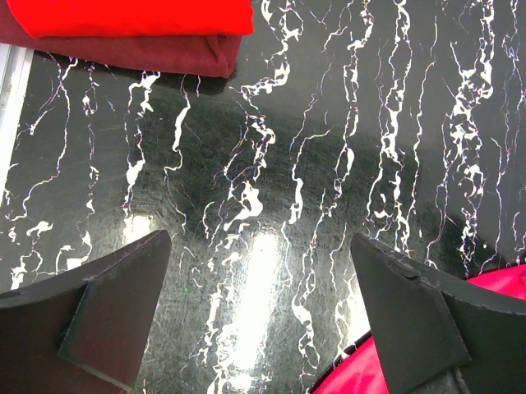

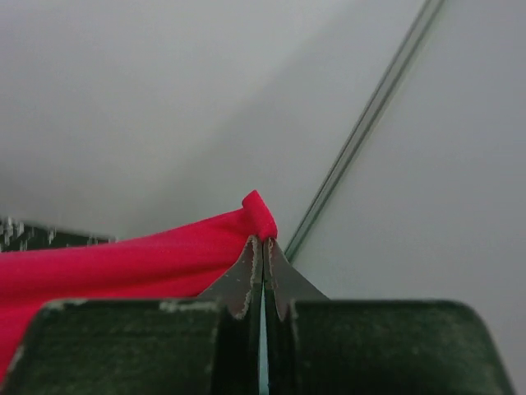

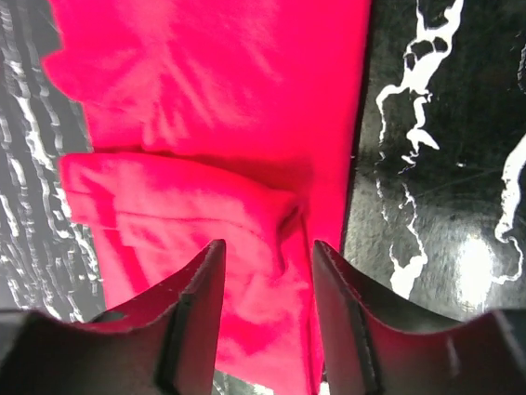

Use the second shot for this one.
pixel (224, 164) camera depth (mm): 699
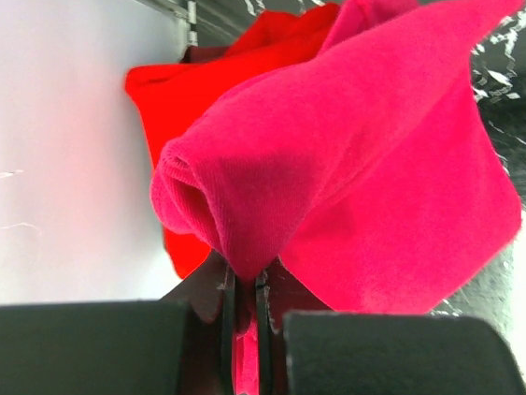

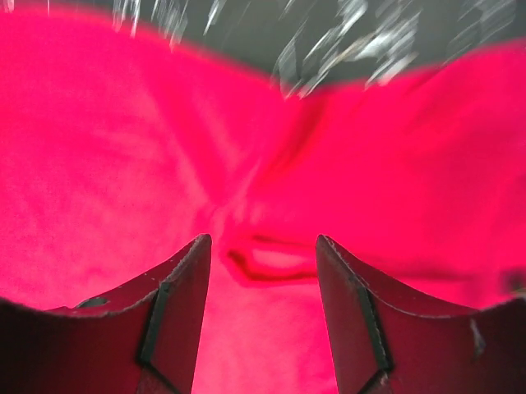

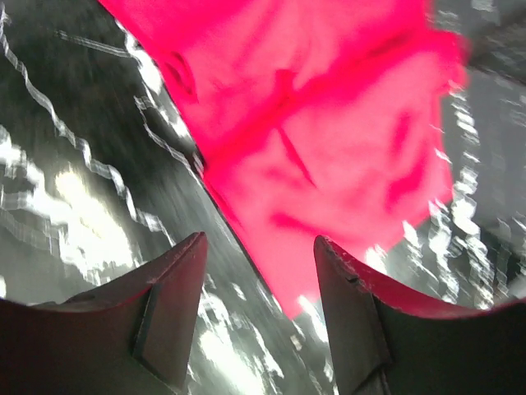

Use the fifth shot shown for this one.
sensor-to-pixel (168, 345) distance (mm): 86
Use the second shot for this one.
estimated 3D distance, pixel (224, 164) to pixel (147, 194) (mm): 193
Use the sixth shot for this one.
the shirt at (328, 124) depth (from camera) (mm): 217
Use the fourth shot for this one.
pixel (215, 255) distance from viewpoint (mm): 114
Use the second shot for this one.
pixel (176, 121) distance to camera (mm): 627
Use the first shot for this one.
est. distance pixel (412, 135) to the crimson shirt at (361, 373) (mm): 294
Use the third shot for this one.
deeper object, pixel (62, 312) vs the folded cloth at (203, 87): pixel (62, 312)
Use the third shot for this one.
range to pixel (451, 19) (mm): 131
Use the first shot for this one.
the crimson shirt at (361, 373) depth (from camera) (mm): 369
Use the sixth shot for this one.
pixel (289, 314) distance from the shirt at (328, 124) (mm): 172
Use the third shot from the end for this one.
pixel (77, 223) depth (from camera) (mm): 291
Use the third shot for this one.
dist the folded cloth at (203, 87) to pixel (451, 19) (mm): 118
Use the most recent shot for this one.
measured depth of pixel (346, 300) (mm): 96
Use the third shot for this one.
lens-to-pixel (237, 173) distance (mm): 197
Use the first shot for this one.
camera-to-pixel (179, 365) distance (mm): 335
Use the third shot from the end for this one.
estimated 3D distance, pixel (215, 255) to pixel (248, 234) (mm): 16
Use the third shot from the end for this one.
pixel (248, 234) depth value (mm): 105
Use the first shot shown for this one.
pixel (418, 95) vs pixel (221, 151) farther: pixel (418, 95)
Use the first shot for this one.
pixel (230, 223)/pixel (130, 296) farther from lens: pixel (230, 223)
